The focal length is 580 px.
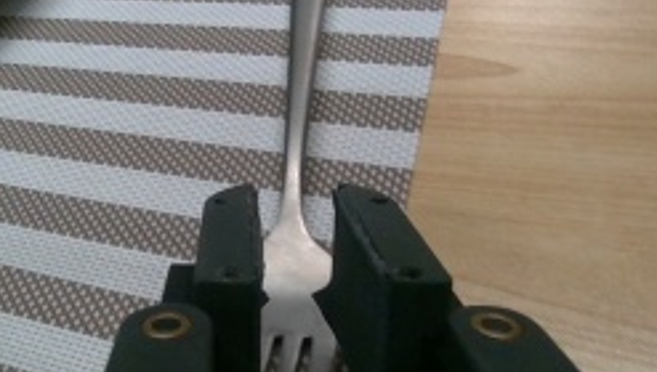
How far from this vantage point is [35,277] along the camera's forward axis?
132 mm

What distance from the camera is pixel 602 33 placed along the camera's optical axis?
163mm

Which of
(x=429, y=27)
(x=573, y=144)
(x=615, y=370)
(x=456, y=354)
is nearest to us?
(x=456, y=354)

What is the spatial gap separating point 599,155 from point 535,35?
0.136 ft

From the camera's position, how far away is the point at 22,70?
177 millimetres

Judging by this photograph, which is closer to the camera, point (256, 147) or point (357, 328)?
point (357, 328)

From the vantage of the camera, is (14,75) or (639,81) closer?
(639,81)

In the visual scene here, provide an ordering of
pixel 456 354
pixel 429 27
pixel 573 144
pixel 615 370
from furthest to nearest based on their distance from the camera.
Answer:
pixel 429 27, pixel 573 144, pixel 615 370, pixel 456 354

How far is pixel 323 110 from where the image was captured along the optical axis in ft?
0.51

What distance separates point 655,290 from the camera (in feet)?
0.40

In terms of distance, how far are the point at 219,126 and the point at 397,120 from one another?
0.154 feet

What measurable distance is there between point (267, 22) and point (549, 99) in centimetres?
8.3

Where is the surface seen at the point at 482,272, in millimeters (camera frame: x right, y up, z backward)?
(32, -18, -126)

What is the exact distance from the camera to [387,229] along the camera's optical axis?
8.8cm

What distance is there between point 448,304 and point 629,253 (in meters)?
0.07

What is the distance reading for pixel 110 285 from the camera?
0.426ft

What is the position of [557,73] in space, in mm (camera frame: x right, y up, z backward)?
(57, 28, -156)

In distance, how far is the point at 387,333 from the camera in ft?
0.25

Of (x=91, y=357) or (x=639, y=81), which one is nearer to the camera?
(x=91, y=357)

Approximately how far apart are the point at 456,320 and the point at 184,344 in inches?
1.34

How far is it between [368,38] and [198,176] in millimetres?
64

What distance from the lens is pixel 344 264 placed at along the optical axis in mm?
93

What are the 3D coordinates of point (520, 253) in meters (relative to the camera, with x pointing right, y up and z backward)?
(0.040, -0.014, -0.128)
